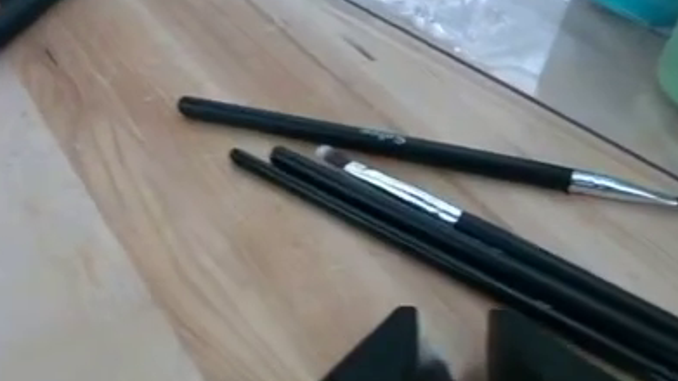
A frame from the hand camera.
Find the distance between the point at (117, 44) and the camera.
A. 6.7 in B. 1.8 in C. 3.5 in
A
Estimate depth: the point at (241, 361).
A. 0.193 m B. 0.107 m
B
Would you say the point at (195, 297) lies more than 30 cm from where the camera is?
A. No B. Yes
A
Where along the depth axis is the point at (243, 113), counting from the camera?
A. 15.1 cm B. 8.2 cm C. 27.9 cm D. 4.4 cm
A
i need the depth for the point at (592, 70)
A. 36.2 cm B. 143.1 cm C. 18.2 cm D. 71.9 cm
C
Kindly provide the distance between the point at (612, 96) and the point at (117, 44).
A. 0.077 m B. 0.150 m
B
